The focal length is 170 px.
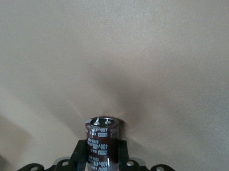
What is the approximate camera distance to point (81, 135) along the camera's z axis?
177 mm

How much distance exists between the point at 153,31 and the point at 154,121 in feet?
0.256

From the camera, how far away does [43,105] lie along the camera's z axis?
18.1 centimetres

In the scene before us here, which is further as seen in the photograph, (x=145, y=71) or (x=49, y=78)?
(x=49, y=78)

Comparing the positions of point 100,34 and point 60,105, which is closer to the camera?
point 100,34

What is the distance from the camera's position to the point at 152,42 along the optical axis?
144mm

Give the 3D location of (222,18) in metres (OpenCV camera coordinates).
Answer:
(0.080, -0.049, 0.129)

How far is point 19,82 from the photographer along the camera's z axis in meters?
0.183

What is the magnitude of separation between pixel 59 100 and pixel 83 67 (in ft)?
0.147

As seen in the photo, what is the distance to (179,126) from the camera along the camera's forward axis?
0.151 meters

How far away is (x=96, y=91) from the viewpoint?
0.537 ft

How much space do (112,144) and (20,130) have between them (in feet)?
0.387

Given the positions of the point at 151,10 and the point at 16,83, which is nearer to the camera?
the point at 151,10

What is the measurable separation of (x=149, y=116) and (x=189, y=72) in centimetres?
5.1

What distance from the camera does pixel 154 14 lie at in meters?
0.140

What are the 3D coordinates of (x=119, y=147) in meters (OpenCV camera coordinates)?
(0.004, 0.053, 0.144)

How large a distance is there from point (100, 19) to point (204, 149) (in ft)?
0.476

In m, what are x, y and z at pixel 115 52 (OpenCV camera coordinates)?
(0.001, -0.029, 0.153)

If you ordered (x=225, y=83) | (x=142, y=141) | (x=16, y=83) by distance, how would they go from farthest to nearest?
(x=16, y=83)
(x=142, y=141)
(x=225, y=83)

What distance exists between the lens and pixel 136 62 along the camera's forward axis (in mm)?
150

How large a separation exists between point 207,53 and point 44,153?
0.193 meters

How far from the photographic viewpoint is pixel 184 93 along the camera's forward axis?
5.71 inches

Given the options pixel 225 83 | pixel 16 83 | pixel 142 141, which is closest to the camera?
pixel 225 83
